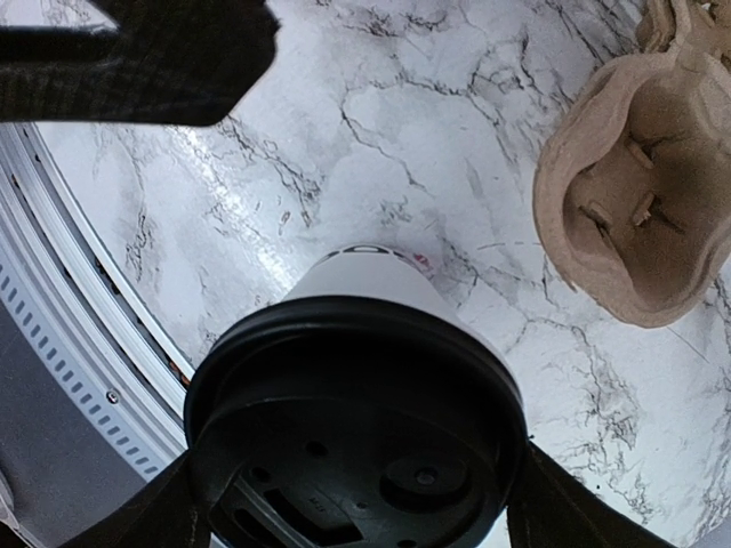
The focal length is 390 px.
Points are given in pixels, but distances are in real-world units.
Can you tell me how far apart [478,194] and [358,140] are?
0.205 feet

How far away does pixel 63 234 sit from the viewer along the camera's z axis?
7.86 inches

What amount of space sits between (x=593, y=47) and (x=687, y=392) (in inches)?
9.65

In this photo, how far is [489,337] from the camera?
20.3cm

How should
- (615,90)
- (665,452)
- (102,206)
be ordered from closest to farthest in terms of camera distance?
(615,90) → (102,206) → (665,452)

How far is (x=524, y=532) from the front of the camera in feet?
0.260

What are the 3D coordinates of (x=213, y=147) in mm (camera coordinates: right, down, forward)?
(-71, -61, 180)

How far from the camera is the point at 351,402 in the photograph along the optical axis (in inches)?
2.49

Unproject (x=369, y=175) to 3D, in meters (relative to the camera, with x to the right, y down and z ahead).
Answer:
(0.006, -0.045, 0.181)

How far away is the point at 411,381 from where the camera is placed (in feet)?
0.226

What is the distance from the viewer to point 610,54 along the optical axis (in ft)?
0.506

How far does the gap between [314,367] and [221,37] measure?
5.5 cm

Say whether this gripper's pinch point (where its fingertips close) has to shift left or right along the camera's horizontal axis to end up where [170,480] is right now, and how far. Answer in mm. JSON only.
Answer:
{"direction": "left", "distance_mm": 43}

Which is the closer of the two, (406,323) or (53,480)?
(406,323)

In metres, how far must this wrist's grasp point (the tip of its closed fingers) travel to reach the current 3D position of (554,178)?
0.113

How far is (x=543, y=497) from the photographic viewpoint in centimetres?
7.3

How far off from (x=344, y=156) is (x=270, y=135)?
0.037 meters

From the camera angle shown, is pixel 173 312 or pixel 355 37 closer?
pixel 355 37

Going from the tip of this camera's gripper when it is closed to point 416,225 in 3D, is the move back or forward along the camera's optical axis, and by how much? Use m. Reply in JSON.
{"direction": "forward", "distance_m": 0.094}

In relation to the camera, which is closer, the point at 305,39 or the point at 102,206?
the point at 305,39

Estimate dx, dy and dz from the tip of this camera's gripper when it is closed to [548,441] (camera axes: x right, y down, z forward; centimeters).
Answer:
(12.6, 6.1, 13.0)

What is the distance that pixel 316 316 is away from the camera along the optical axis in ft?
0.240

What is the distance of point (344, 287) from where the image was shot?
98 millimetres

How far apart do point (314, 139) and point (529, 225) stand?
113 millimetres

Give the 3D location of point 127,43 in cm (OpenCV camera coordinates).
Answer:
(-2.1, -2.1, 2.8)

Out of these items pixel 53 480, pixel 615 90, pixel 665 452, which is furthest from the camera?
pixel 53 480

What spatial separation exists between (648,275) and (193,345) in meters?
0.244
